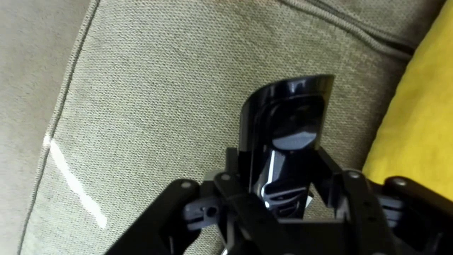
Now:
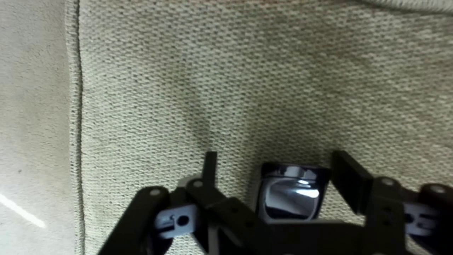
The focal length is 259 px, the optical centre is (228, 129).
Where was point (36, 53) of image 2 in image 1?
[44, 16]
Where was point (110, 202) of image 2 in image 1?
[90, 88]
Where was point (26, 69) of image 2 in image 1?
[28, 27]
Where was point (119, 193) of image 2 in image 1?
[99, 81]
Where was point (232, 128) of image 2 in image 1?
[187, 50]
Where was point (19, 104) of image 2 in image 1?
[10, 55]
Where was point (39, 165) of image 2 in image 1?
[5, 117]
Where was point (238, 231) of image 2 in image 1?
on the gripper
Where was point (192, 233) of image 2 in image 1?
on the gripper
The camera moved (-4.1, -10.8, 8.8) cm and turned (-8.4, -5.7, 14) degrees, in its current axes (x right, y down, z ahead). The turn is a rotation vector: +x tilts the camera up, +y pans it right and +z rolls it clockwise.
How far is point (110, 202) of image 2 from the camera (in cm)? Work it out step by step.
In image 1: (90, 88)
Lens distortion: small
Corrected for the turn = (90, 88) rotated by (8.4, 5.7, -14) degrees = (108, 83)
Disparity in y = 83 - 202 = -119 px
Pixels from centre = 83 - 129 = -46 px
Depth = (focal length × move down - pixels from centre × move ahead) / disparity = (259 × (-10.8) - (-46) × 8.8) / (-119) = (-2797.2 - (-404.8)) / (-119) = -2392.4 / (-119) = 20.1 cm
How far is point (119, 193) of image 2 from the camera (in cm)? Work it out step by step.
In image 1: (99, 81)
Lens distortion: small
Corrected for the turn = (99, 81) rotated by (8.4, 5.7, -14) degrees = (114, 73)
Disparity in y = 73 - 193 = -120 px
Pixels from centre = 73 - 129 = -56 px
Depth = (focal length × move down - pixels from centre × move ahead) / disparity = (259 × (-10.8) - (-56) × 8.8) / (-120) = (-2797.2 - (-492.8)) / (-120) = -2304.4 / (-120) = 19.2 cm
